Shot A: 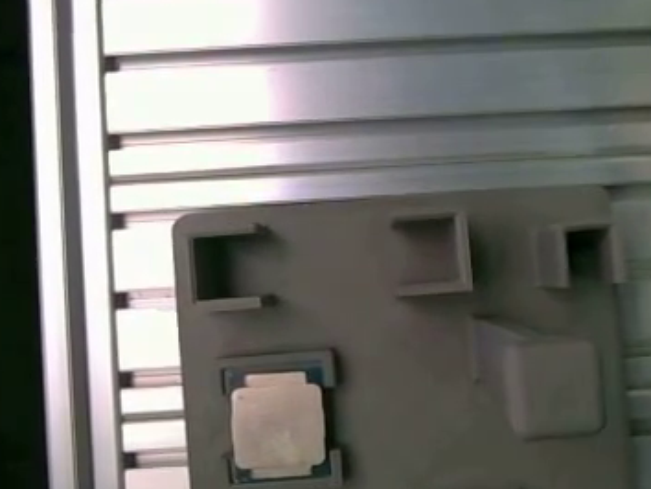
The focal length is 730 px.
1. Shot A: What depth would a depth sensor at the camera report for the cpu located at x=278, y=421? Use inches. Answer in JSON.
{"result_in": 13.5}
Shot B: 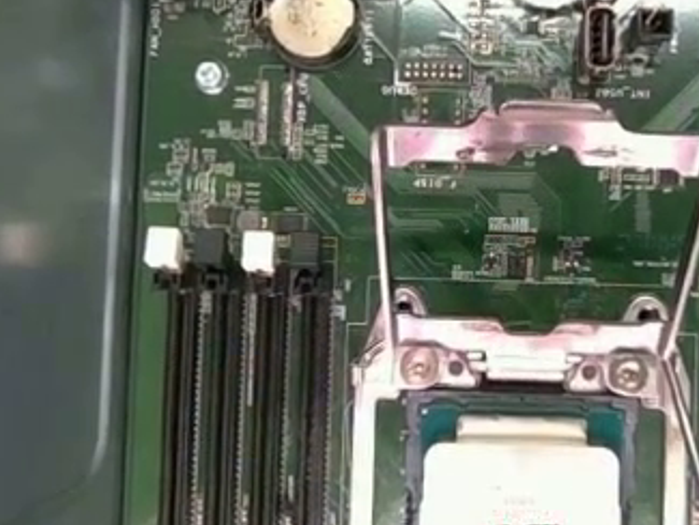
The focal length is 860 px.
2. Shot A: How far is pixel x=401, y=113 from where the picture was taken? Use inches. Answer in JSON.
{"result_in": 14.4}
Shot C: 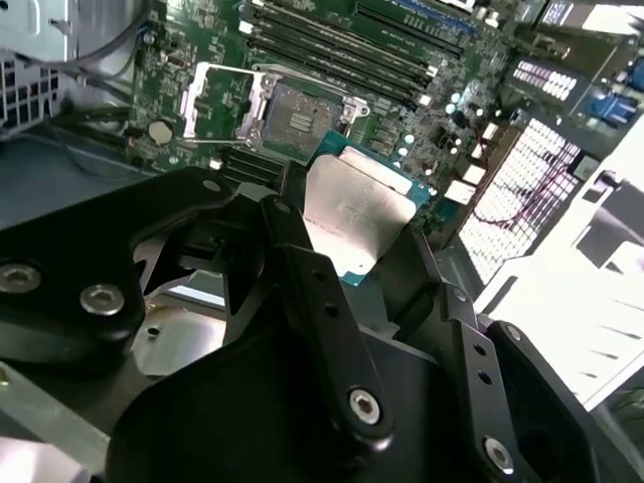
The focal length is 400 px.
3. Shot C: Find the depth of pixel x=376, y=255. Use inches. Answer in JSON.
{"result_in": 6.3}
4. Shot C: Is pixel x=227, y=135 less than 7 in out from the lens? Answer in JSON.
{"result": false}
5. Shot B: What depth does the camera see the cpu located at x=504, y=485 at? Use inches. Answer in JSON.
{"result_in": 7.3}
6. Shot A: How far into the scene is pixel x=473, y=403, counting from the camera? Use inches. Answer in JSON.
{"result_in": 13.9}
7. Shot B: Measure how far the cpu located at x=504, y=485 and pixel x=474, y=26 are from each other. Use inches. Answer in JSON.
{"result_in": 4.1}
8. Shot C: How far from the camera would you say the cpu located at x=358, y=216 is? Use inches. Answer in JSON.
{"result_in": 6.1}
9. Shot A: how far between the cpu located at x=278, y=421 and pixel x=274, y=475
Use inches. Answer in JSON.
{"result_in": 1.0}
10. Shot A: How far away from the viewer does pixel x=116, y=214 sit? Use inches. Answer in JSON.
{"result_in": 14.8}
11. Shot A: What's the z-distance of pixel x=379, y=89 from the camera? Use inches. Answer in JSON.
{"result_in": 14.5}
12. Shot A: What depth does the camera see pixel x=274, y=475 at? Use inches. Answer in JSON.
{"result_in": 13.6}
